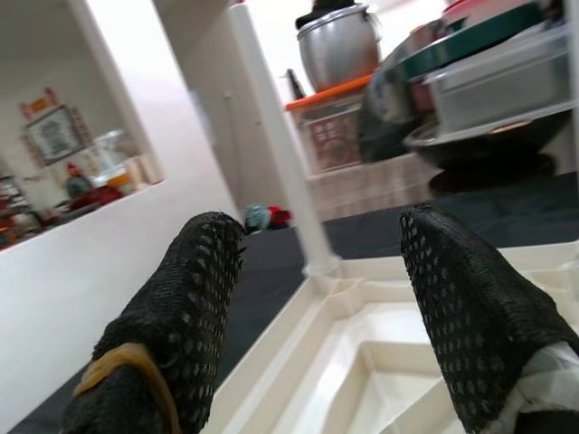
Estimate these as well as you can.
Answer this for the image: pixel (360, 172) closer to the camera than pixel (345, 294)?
Nope
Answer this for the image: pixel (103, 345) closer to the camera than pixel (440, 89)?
Yep
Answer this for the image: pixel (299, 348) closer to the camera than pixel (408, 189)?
Yep
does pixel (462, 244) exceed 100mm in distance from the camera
Nope
